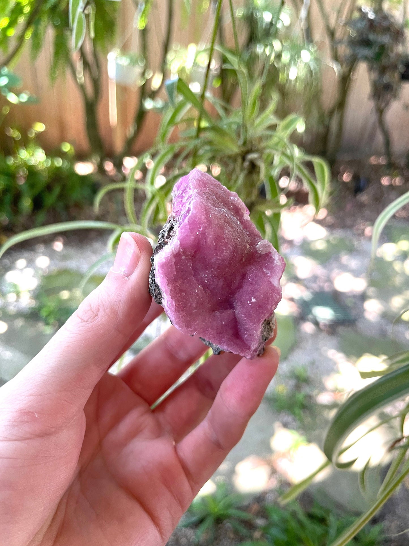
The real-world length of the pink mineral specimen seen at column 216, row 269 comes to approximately 6 cm.
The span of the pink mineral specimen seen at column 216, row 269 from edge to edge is 4 cm.
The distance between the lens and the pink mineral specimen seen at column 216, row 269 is 16 cm.
